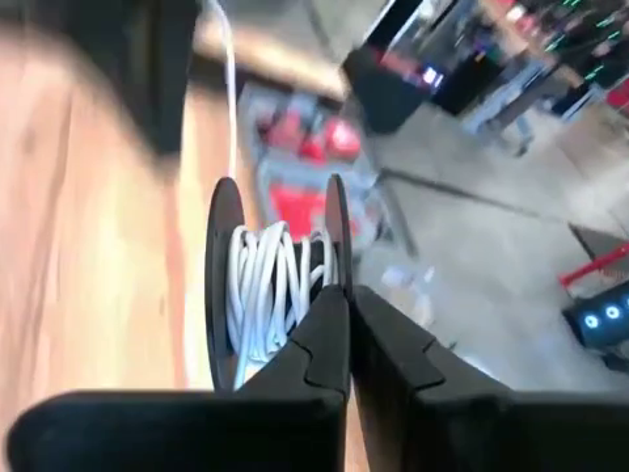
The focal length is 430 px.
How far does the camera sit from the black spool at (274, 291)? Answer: 11.9 cm
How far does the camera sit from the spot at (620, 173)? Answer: 534.7 cm
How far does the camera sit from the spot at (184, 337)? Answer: 36.2 cm
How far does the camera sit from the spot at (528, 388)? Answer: 201.9 cm
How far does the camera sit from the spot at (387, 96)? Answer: 241.6 cm
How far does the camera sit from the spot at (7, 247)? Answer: 32.5 cm
